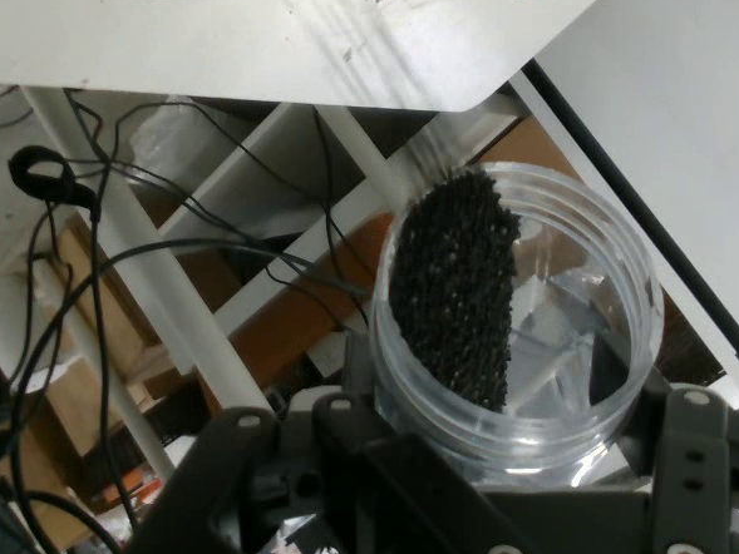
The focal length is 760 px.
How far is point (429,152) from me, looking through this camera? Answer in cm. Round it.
115
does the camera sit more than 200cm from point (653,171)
No
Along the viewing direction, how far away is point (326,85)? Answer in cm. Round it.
48
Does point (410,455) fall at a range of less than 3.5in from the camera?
No
